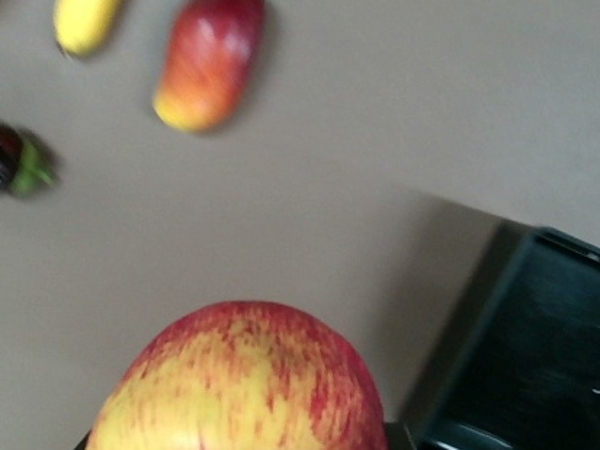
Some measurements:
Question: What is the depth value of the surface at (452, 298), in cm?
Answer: 50.6 cm

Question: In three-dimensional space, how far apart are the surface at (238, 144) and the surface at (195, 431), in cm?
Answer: 39.5 cm

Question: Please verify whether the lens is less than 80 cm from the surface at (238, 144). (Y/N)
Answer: Y

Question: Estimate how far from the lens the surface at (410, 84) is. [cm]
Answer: 46.9 cm

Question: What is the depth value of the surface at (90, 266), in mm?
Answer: 509 mm

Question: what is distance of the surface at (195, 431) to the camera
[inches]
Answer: 4.1 in

